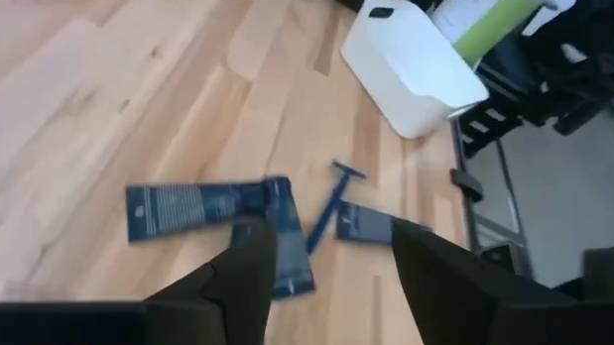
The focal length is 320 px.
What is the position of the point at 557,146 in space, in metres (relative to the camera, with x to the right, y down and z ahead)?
(2.575, -0.270, 3.239)

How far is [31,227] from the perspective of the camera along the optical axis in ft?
0.702

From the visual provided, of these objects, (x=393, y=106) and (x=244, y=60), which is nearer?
(x=244, y=60)

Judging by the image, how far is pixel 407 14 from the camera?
0.516m

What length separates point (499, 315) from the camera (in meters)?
0.056

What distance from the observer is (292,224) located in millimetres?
281

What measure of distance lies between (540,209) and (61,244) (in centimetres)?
301.3

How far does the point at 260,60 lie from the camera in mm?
404

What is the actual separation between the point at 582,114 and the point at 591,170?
2071 mm

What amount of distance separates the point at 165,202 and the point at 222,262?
19.8 cm

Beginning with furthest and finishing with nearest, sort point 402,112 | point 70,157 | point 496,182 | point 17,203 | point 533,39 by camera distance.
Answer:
point 496,182 > point 533,39 > point 402,112 > point 70,157 > point 17,203

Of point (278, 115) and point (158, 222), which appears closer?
point (158, 222)

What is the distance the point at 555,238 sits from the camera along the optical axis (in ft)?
7.766

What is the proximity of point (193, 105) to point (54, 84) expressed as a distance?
0.371 feet

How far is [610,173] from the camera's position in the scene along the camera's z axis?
346.8 cm

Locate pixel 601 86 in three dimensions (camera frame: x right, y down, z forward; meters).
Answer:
(0.543, -0.158, 0.582)

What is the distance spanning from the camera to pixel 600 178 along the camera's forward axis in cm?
330.5

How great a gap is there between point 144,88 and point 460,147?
1.496ft

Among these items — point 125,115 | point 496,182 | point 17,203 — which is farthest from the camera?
point 496,182

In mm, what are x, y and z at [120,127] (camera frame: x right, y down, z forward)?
(-161, -39, 277)

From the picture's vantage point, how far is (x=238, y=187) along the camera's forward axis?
0.894 feet

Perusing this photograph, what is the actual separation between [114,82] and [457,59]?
0.457m

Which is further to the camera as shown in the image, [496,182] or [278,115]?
[496,182]
